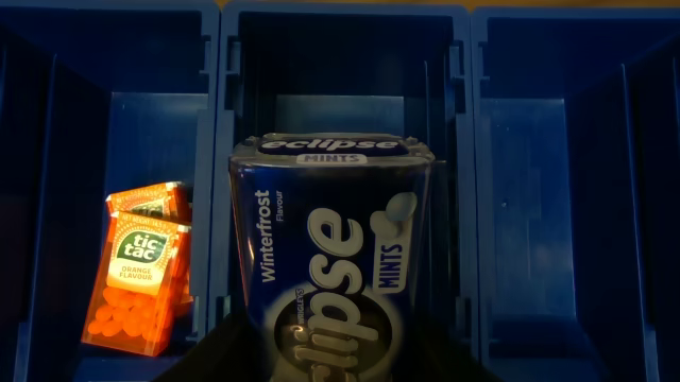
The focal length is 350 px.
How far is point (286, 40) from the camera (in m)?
0.15
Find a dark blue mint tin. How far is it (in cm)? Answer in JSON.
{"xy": [335, 255], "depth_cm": 6.8}
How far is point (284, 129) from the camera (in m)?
0.21
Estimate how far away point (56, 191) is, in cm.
16.3
